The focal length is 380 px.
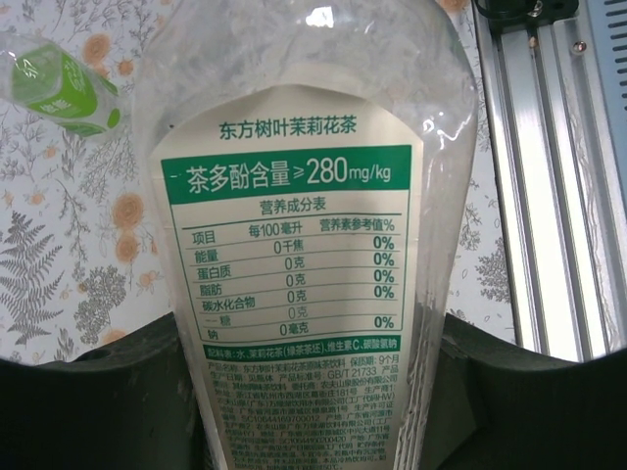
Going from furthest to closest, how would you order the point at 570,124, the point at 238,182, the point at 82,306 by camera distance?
the point at 82,306
the point at 570,124
the point at 238,182

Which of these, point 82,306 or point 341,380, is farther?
point 82,306

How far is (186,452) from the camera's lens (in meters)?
0.083

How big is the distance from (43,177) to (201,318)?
1.621 feet

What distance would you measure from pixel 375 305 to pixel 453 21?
38.5 centimetres

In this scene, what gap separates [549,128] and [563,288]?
0.136 metres

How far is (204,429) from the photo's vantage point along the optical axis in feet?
0.301

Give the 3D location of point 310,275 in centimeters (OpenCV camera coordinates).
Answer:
(0.0, 0.7, 6.7)

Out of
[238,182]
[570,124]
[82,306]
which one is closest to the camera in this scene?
[238,182]

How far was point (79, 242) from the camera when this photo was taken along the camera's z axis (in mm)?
426

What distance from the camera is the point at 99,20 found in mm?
471

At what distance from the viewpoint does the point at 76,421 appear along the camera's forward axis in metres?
0.048

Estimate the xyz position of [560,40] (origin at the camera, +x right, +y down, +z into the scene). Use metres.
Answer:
(0.222, -0.173, 0.336)

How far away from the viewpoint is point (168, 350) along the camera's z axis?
7.6 centimetres

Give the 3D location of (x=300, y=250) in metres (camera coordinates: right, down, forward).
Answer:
(-0.002, 0.002, 0.065)

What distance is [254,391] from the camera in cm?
7.5

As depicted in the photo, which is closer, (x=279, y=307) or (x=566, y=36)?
(x=279, y=307)

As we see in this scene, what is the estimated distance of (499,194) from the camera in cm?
32.9

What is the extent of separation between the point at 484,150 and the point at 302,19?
324 mm

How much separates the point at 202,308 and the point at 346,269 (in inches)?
1.04

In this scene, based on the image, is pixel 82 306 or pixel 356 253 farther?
pixel 82 306

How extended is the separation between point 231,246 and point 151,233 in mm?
376

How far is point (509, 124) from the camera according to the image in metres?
0.336
